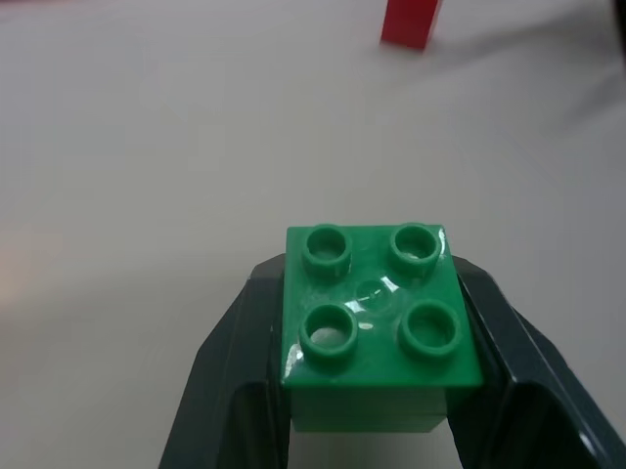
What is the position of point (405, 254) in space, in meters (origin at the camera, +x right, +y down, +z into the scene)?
(0.017, 0.003, 0.071)

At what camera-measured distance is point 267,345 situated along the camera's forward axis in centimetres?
6.2

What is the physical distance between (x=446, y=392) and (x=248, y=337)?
0.03 metres

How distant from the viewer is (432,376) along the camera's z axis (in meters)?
0.06

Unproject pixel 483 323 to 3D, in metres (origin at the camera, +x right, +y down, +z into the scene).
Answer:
(0.029, 0.015, 0.066)

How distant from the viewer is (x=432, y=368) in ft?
0.20

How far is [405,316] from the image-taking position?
6.5 cm

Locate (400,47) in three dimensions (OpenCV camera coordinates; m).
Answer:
(0.054, -0.118, 0.238)

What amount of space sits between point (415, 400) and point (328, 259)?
3.0 cm

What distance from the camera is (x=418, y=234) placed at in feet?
0.24

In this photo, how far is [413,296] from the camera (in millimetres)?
71

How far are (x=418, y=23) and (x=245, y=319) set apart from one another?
23.1cm

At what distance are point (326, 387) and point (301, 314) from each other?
1.3cm

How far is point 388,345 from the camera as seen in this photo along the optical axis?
0.07 meters

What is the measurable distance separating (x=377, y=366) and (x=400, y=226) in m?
0.03

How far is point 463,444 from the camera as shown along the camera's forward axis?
69 millimetres

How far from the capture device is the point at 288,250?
77 mm
